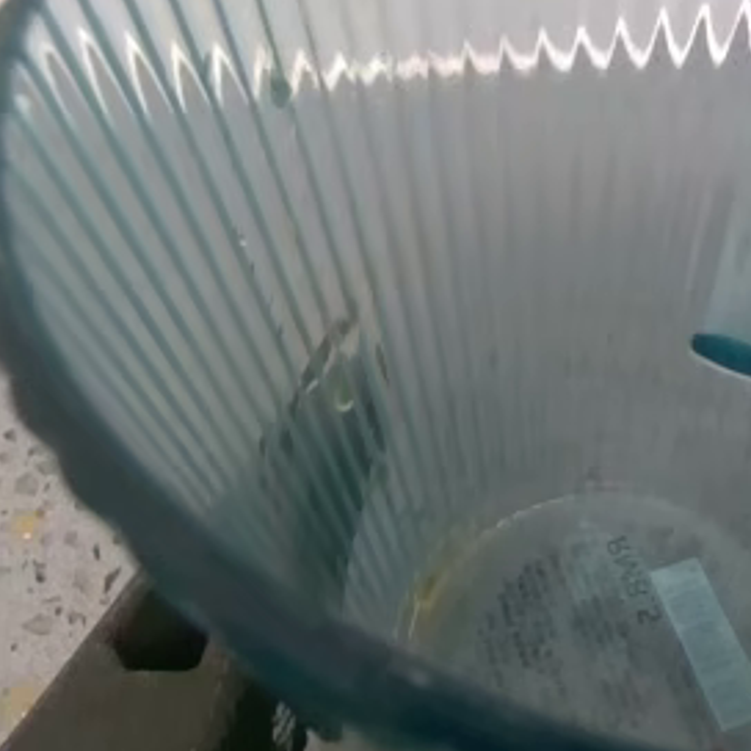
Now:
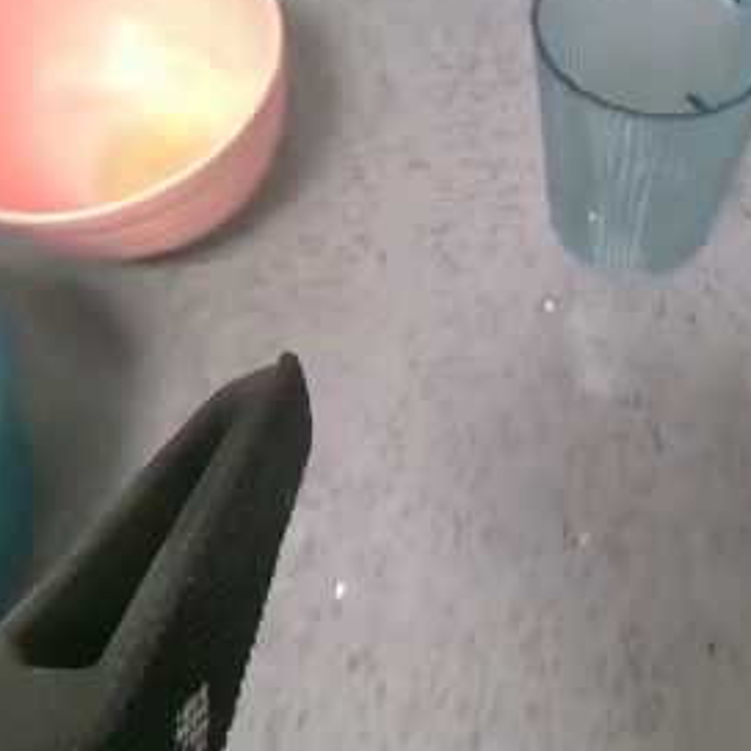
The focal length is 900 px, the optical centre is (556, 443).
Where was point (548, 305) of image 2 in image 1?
out of view
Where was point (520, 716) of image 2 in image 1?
out of view
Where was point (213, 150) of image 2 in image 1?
out of view
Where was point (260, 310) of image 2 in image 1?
out of view
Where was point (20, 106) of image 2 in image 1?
out of view
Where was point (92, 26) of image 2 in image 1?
out of view
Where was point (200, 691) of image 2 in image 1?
on the gripper
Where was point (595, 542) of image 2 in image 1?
out of view
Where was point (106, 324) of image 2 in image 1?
out of view
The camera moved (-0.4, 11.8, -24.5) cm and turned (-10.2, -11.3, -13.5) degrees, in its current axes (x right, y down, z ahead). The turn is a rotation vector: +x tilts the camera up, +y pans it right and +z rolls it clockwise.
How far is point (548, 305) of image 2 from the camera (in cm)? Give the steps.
Match in image 1: out of view, so can't triangulate
Depth ≈ 37.5 cm
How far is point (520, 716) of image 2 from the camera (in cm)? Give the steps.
Match in image 1: out of view, so can't triangulate
Depth ≈ 31.5 cm
